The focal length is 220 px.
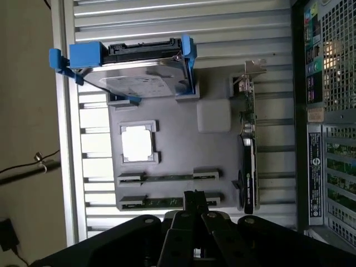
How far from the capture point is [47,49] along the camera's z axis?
1236 mm

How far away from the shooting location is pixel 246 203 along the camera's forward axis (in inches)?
9.93

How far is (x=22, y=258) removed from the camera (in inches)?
51.89

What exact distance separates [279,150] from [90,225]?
31.9cm

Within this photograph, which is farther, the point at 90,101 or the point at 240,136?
the point at 90,101

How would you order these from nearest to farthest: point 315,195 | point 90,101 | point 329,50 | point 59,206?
point 329,50 → point 315,195 → point 90,101 → point 59,206

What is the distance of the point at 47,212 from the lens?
127.1cm

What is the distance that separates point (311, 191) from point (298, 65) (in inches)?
6.96

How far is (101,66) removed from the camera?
18.0cm

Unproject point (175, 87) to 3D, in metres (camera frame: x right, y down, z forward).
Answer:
(-0.003, -0.059, 0.264)

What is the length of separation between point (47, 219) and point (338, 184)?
1.461 metres

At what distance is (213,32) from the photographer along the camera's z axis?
323 millimetres

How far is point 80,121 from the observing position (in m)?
0.348

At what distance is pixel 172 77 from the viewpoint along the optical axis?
221 mm

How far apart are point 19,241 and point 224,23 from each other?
163.8 centimetres

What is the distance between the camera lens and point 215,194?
0.317 meters

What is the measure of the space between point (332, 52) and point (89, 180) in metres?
0.373

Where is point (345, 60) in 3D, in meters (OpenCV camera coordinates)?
(0.169, -0.077, 0.218)

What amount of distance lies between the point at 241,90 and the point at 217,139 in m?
0.083

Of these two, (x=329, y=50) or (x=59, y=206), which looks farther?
(x=59, y=206)

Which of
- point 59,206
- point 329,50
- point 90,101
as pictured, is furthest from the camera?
point 59,206

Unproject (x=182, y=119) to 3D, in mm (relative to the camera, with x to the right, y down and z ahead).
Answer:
(8, -25, 323)
